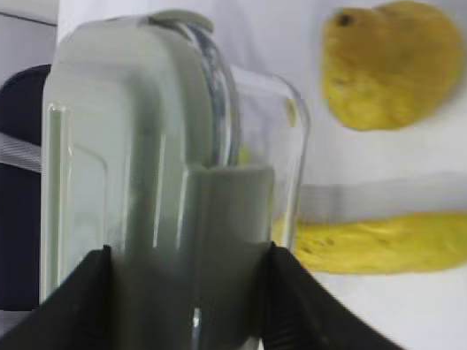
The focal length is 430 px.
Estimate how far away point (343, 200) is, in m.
0.303
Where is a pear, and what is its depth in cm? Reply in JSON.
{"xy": [391, 65], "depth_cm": 21.6}
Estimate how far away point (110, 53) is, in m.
0.112
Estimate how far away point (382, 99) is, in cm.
22.8
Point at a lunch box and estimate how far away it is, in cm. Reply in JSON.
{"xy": [160, 207], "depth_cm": 9.8}
